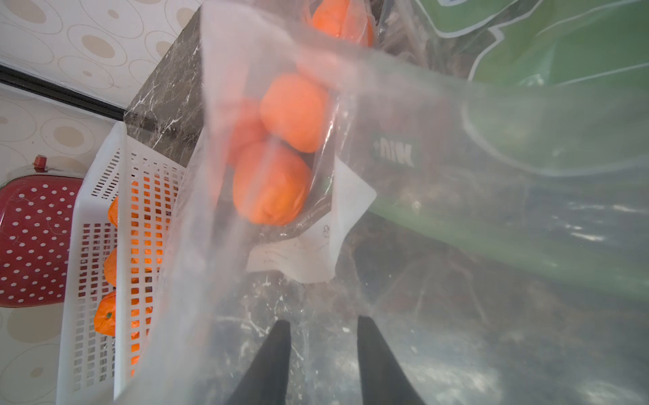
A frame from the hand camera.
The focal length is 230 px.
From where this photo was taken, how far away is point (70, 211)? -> Roughly 45.3 cm.
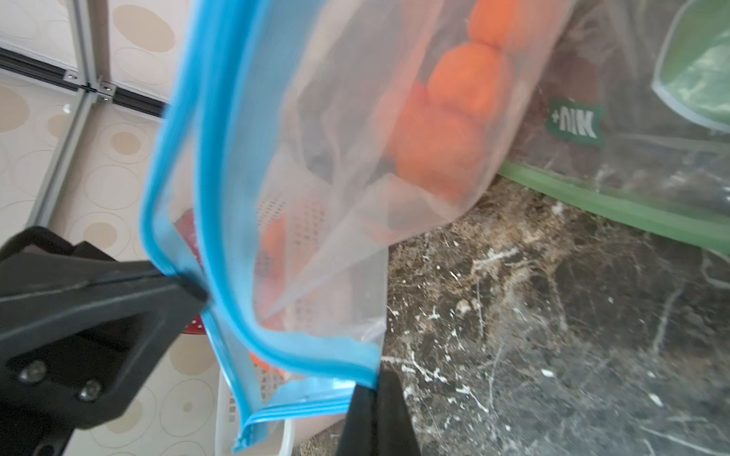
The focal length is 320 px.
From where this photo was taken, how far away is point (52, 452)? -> Roughly 14.0 cm.
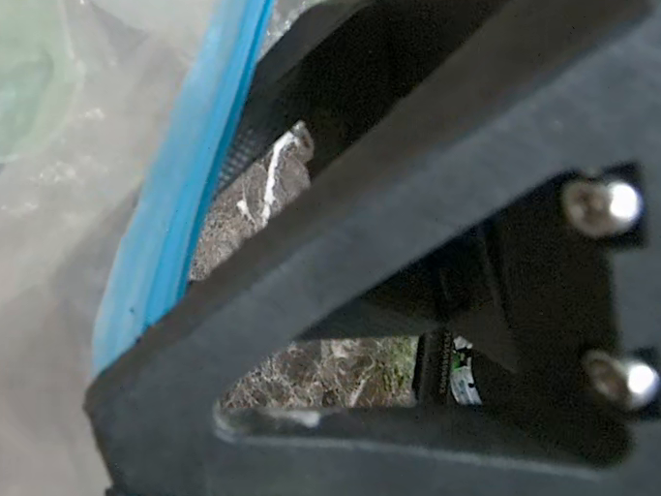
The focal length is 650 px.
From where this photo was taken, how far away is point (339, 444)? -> Roughly 9.1 cm.
